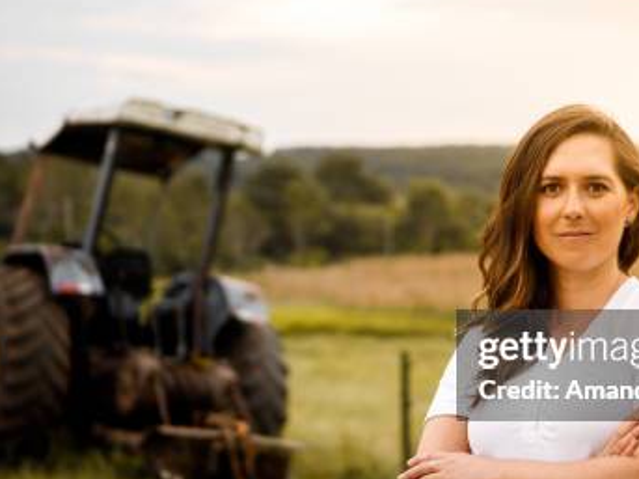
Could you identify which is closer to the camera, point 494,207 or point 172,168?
point 494,207

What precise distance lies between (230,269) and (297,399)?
1.67 m

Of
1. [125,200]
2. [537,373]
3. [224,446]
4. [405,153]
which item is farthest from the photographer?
[405,153]

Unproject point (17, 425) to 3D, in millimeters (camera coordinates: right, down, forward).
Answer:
(-1588, 981, 5773)

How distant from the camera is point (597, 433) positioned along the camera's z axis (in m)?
1.65

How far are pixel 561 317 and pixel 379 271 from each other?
13708 millimetres

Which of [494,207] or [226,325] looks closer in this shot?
[494,207]

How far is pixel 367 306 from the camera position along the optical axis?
642 inches

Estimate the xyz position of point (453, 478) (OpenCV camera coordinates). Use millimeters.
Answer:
(212, 377, 1709)

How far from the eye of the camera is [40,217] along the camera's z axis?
717 centimetres

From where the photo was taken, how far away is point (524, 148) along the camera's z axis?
1.78 metres

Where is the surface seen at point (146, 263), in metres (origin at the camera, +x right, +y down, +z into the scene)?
(-1.06, 0.15, 6.68)

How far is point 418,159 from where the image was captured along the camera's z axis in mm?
11137

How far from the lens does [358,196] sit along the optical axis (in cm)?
1647

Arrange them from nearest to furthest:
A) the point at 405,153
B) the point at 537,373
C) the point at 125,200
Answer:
the point at 537,373, the point at 125,200, the point at 405,153

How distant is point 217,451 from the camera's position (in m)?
5.64

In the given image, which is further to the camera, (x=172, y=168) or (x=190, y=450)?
(x=172, y=168)

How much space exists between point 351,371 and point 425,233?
2.63 m

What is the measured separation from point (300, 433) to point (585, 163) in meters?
6.43

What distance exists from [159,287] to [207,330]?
592mm

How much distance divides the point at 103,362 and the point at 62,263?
61 cm

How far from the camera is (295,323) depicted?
1765 cm

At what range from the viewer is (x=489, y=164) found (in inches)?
293
